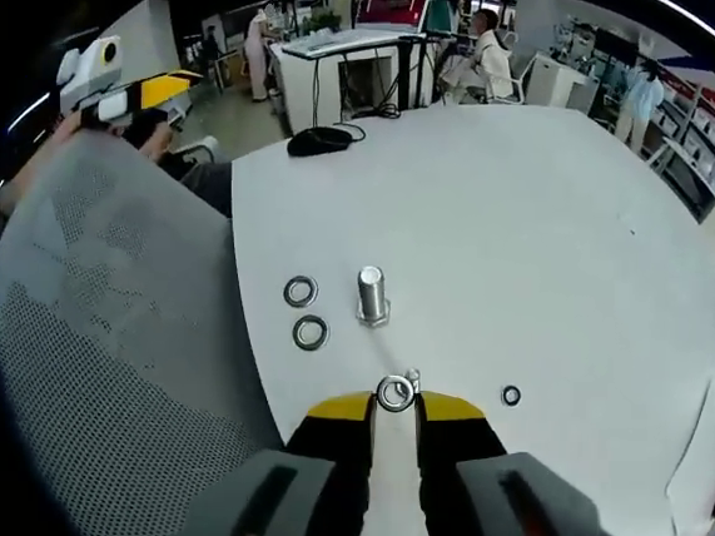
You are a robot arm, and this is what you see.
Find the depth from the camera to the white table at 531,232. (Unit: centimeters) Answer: ~28.6cm
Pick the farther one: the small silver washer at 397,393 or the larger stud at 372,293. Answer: The larger stud
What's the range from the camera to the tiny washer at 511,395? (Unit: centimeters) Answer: ~18.4cm
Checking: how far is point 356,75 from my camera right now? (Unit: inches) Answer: ~79.9in
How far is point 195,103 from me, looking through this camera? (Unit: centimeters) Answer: ~373.7cm
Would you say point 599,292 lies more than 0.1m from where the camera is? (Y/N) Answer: Y
